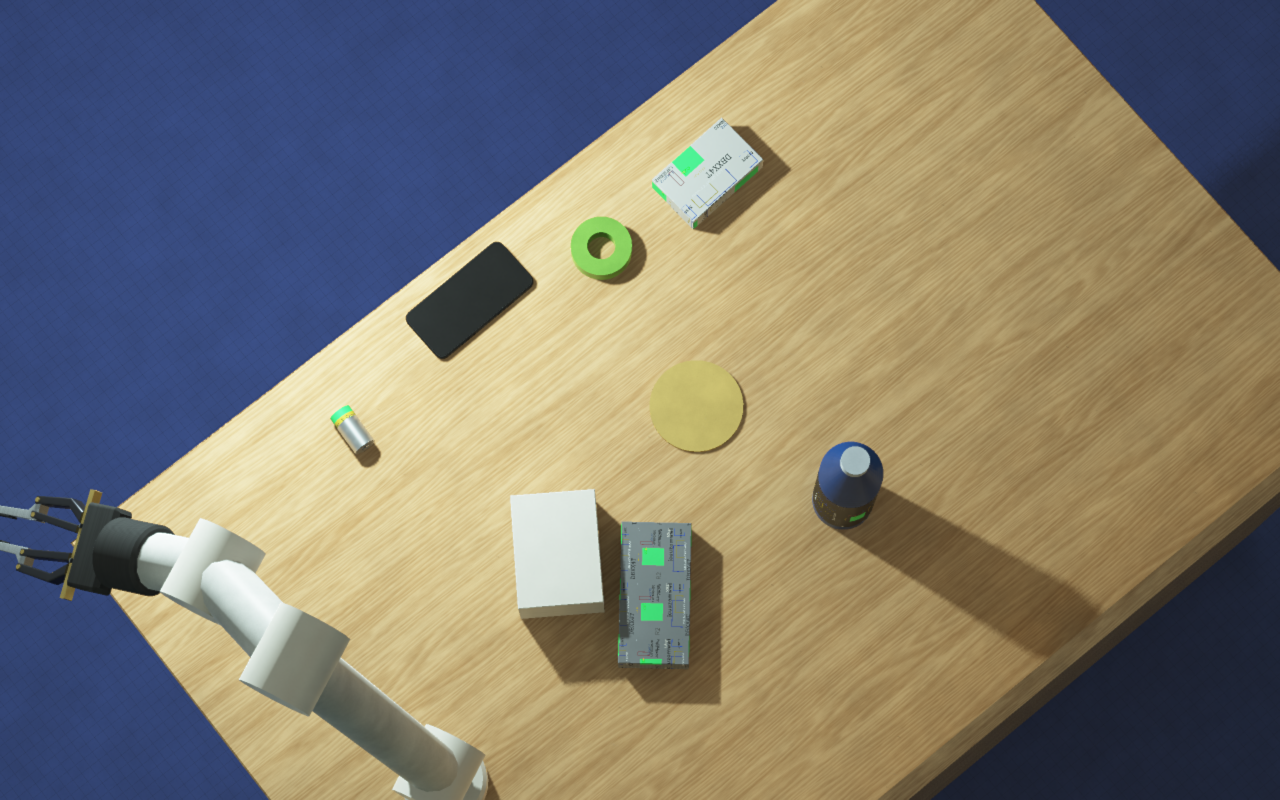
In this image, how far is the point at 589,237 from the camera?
313.1cm

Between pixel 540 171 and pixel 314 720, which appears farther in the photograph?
pixel 540 171

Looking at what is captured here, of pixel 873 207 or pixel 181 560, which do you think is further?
pixel 873 207

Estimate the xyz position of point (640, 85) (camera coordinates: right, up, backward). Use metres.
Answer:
(0.001, 0.458, -4.048)

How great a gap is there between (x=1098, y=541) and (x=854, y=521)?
0.902ft

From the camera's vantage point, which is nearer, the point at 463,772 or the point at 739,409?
the point at 463,772

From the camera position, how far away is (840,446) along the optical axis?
294.0 centimetres

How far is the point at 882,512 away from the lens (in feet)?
10.084

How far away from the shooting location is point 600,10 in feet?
13.375

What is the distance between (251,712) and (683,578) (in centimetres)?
49.2

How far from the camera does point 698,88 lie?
10.478 ft

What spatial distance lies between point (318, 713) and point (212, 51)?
1.754 metres

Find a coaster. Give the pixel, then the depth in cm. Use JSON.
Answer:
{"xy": [696, 406], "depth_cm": 309.9}

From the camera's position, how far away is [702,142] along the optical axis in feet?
10.324

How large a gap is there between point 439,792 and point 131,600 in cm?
43.8

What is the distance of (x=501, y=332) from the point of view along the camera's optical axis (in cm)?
312.5

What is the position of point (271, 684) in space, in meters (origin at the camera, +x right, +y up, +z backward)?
(-0.319, -0.246, -2.408)

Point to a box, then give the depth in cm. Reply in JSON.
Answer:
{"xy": [557, 554], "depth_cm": 299.6}

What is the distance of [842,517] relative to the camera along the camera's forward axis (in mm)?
3005
